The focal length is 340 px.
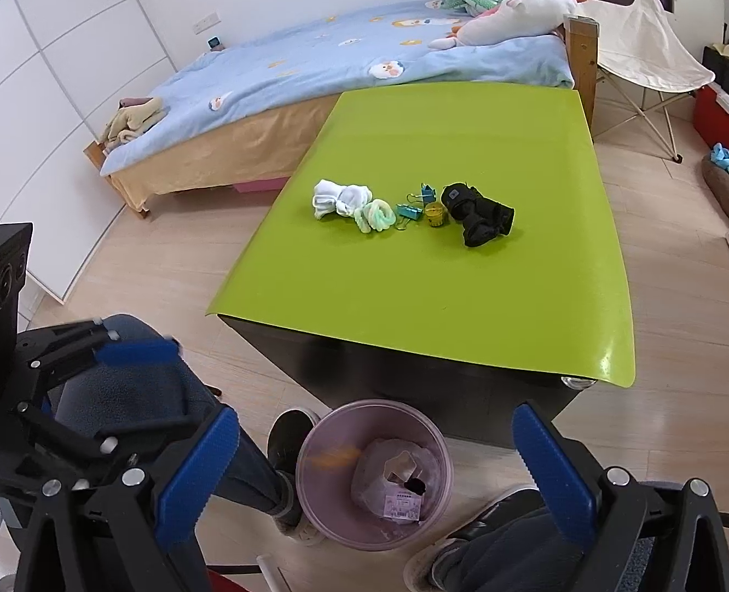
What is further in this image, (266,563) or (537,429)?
(266,563)

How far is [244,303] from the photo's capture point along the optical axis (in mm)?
367

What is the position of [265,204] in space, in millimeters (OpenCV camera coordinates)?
(-364, -338, 1177)

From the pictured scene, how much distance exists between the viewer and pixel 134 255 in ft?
4.374

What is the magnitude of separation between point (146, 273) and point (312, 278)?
1216 millimetres

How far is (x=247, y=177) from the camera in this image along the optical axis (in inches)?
40.57

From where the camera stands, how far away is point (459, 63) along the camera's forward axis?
1.829 feet

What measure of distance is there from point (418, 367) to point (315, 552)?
1.596 ft

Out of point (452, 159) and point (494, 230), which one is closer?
point (494, 230)

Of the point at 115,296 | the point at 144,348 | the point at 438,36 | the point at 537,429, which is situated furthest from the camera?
the point at 115,296

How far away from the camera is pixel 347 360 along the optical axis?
351 millimetres

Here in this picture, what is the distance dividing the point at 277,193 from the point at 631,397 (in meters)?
1.258

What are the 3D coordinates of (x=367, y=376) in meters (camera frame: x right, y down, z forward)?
(0.003, 0.093, 0.383)

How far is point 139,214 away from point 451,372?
181.7 centimetres

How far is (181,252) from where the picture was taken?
1189 mm

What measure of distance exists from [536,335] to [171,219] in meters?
1.605

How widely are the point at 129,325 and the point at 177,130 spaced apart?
0.935m

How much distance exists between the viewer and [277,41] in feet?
4.572

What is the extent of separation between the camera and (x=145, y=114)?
3.565 feet

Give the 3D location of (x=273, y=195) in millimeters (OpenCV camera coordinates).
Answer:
(-340, -381, 1197)

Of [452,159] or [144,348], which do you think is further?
[452,159]

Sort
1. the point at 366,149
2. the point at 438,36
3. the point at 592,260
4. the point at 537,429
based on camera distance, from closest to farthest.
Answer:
the point at 537,429
the point at 592,260
the point at 366,149
the point at 438,36

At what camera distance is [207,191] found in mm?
1413
